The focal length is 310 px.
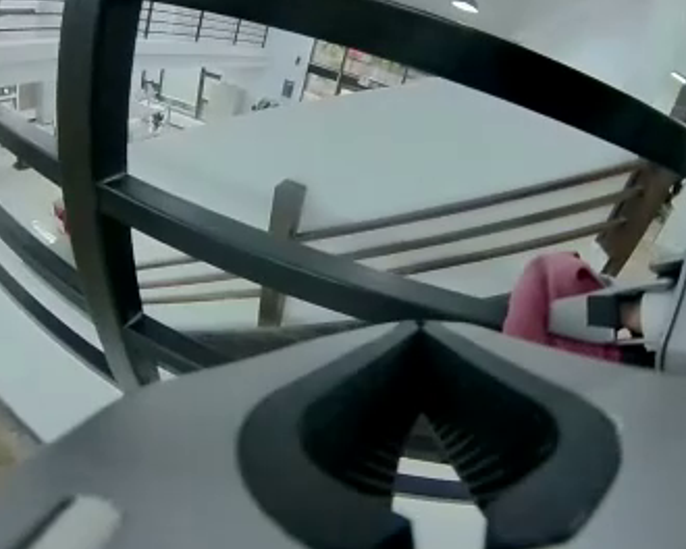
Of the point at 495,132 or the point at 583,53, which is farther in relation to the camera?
the point at 583,53

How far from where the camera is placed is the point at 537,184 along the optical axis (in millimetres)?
1368

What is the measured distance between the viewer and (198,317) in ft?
8.718

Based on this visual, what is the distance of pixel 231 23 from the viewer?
502.6cm

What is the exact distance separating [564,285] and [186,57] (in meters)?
6.190

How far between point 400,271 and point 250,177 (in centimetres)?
105.5

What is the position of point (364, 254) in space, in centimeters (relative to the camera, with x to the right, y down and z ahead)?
(12.5, -11.2, 187.6)

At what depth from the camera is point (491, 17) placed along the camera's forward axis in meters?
4.067

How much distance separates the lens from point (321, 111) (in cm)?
150.7

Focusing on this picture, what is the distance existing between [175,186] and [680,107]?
3.128 meters

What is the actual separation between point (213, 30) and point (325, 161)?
5.509m

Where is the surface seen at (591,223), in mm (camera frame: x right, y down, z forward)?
(1369, -206, 1405)

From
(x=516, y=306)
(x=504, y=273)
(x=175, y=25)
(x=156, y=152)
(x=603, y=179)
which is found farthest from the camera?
(x=175, y=25)

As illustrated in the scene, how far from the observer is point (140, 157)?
2.061 metres

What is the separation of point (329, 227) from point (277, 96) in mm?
6470

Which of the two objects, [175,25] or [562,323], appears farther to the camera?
[175,25]

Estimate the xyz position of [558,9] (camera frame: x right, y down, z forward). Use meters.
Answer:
(2.764, -3.386, 2.491)

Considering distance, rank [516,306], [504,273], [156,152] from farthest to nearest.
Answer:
[156,152], [504,273], [516,306]

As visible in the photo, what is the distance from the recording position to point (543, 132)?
1.219 meters

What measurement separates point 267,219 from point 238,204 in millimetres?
216

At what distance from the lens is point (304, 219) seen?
6.217ft

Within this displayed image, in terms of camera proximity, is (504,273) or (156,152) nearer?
(504,273)

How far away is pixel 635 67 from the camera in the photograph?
1389mm
